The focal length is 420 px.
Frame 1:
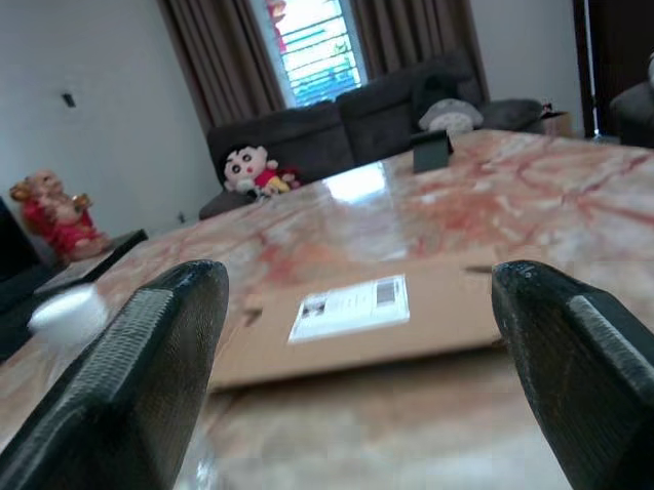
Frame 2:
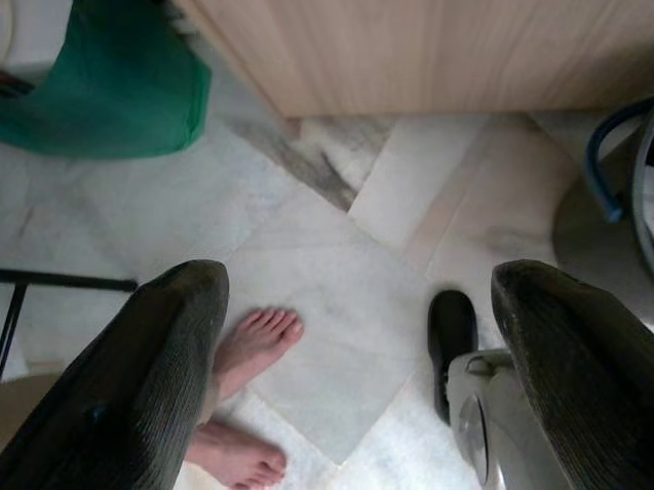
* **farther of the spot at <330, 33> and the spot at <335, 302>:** the spot at <335, 302>
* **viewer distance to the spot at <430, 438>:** 63.2 centimeters
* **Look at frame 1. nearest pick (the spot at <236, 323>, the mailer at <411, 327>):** the mailer at <411, 327>
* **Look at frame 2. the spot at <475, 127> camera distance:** 66.8 centimeters
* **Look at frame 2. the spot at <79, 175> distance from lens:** 85.4 centimeters
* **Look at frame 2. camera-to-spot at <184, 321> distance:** 7.3 centimeters
